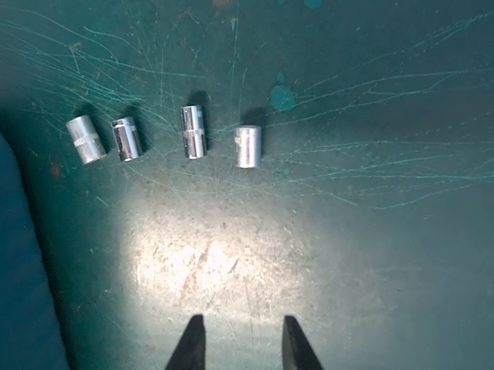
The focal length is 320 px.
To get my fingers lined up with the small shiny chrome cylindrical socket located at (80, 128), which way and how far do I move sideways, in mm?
83 left
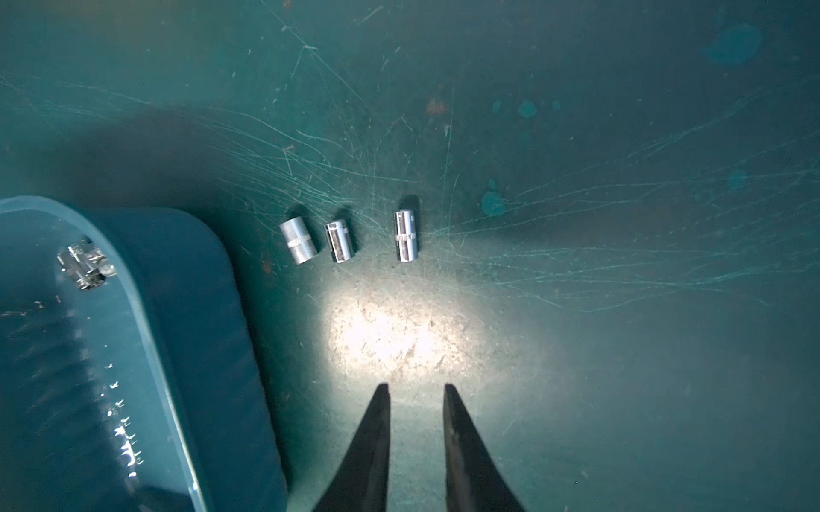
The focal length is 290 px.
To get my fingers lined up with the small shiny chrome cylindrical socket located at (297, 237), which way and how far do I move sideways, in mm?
62 left
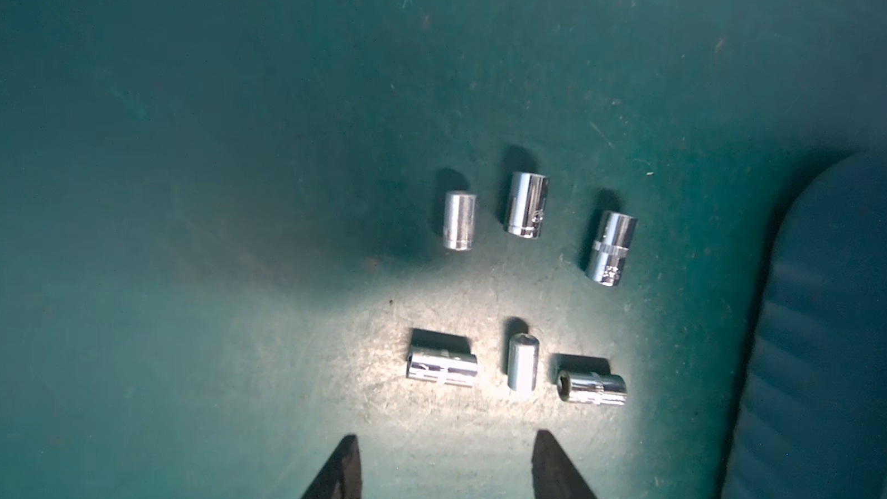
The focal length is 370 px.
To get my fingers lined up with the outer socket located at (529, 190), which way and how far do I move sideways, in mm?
27 right
